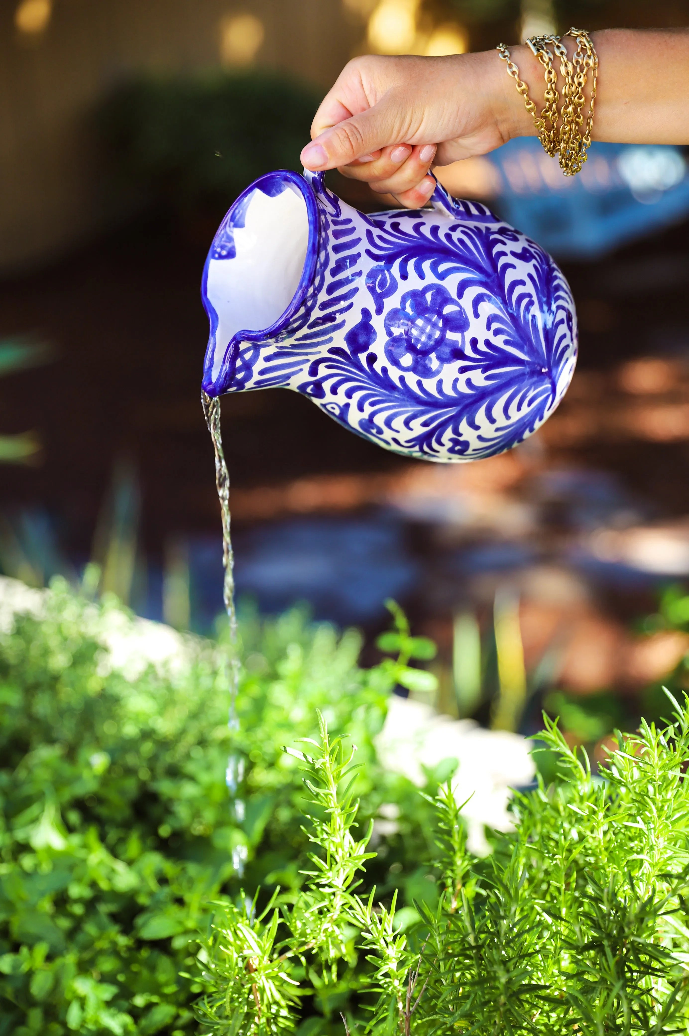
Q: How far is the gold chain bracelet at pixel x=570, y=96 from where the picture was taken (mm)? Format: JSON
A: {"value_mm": 795}
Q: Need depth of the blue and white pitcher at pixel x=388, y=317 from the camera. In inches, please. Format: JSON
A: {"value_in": 28.6}
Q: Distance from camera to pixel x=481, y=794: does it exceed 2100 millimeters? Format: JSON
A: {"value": false}
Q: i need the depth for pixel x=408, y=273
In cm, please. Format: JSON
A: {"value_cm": 72.8}
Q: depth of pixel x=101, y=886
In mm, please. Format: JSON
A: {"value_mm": 837}
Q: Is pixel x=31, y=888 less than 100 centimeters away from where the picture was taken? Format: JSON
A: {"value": true}
